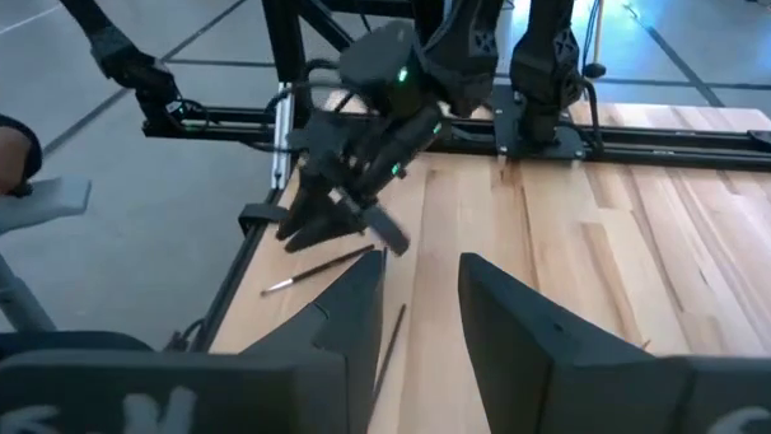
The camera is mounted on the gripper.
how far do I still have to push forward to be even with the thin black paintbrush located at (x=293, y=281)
about 311 millimeters
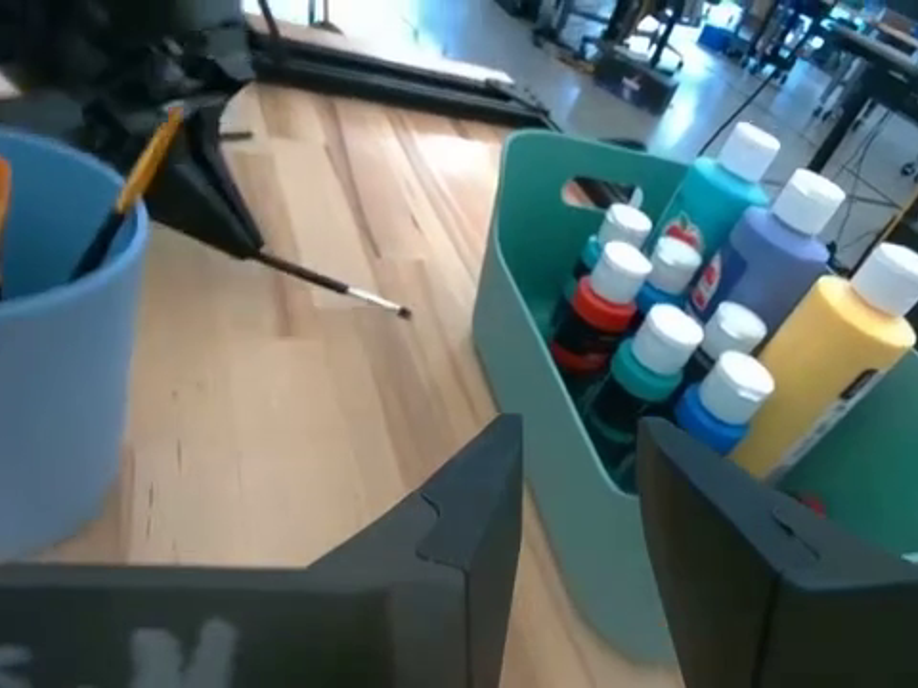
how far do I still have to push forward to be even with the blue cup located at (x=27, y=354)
about 43 millimeters
